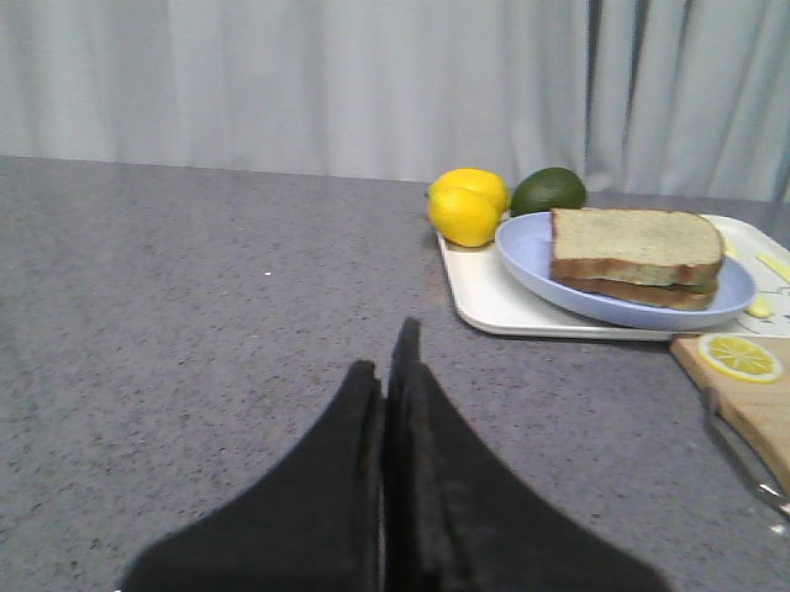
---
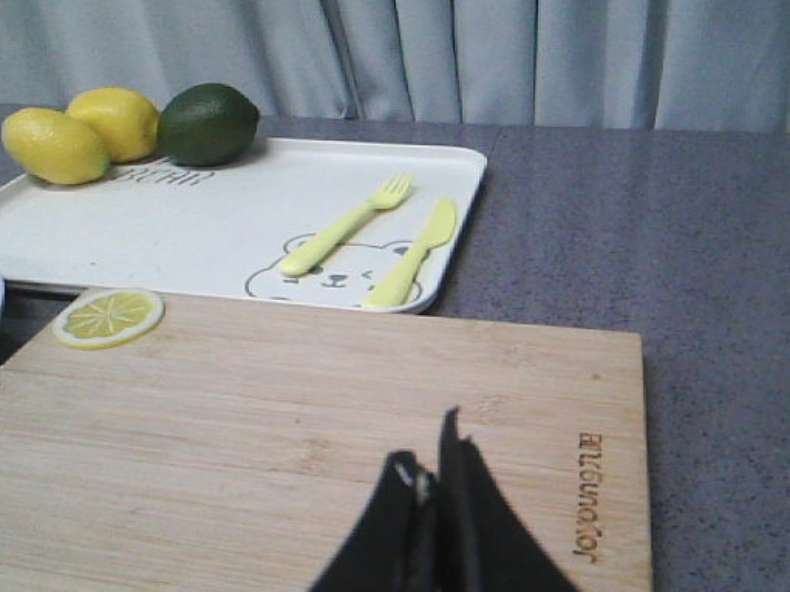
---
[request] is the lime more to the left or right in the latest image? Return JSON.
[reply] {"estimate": "left"}
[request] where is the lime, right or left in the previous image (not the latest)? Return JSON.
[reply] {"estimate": "right"}
